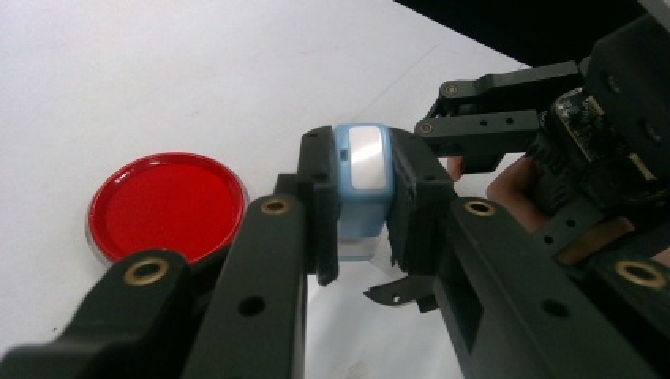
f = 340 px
Can you tell how far the spot at pixel (489, 139) is from the camera?
1: 27 centimetres
2: 8 centimetres
3: 14 centimetres
4: 50 centimetres

3

Can you tell how far the small stamp-like block at (362, 185) is from the camera?
1: 10 centimetres
2: 18 centimetres
3: 64 centimetres
4: 34 centimetres

1

Can you tell how far the spot at pixel (239, 30) is from the camera?
1: 7 centimetres
2: 68 centimetres
3: 15 centimetres
4: 32 centimetres

4

Can you tell how far the spot at pixel (24, 307) is from the camera?
1: 15 centimetres
2: 25 centimetres
3: 42 centimetres
4: 71 centimetres

1

Can you tell how far the spot at pixel (372, 202) is from the camera?
1: 10 centimetres
2: 18 centimetres
3: 32 centimetres
4: 5 centimetres

1

Can you tell how far the spot at pixel (114, 150) is from the camera?
1: 21 centimetres
2: 13 centimetres

1

depth from camera for the spot at pixel (372, 281)
1: 19 centimetres
2: 40 centimetres
3: 81 centimetres

1

